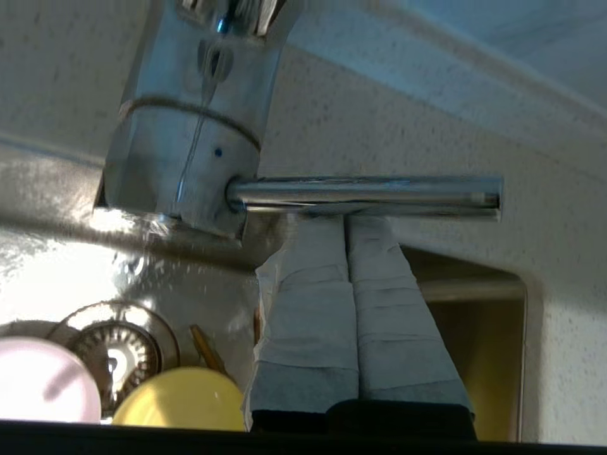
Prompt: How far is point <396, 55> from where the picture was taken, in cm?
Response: ~22 centimetres.

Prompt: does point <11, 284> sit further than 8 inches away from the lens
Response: Yes.

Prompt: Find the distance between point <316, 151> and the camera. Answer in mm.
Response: ~220 millimetres.

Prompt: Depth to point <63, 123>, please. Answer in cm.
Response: ~17 centimetres.

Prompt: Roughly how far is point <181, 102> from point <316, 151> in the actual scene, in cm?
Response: ~11 centimetres.

